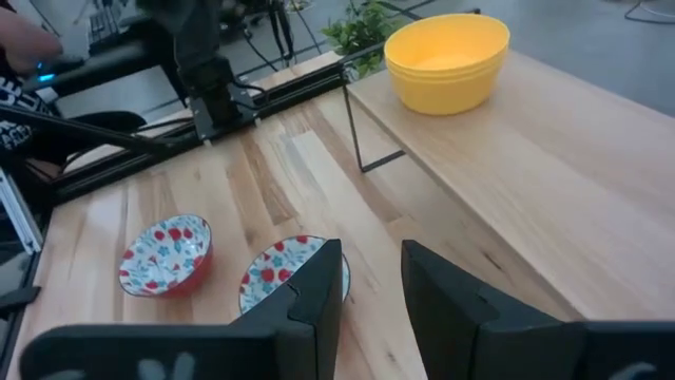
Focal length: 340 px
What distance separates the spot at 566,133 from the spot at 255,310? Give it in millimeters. 331 millimeters
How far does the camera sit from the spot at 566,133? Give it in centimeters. 30.1 centimeters
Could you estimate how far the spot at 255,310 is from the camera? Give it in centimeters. 6.2 centimeters
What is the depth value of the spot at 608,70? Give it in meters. 2.084 meters
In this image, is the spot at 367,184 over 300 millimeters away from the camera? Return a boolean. true
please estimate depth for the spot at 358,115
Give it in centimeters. 64.7 centimeters
